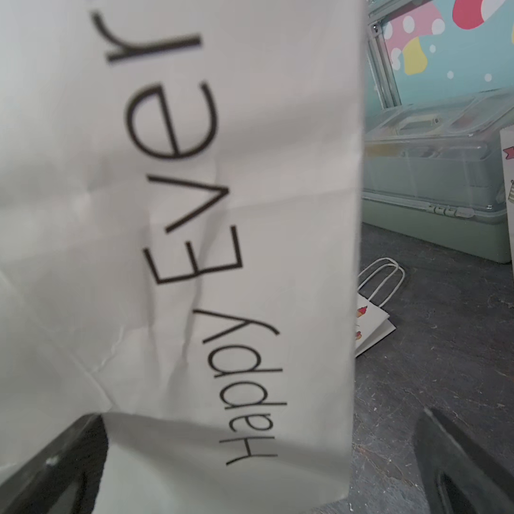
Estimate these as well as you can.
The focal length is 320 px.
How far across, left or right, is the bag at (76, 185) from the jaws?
It comes to 3.7cm left.
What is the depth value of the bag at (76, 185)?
Its depth is about 6.3cm.
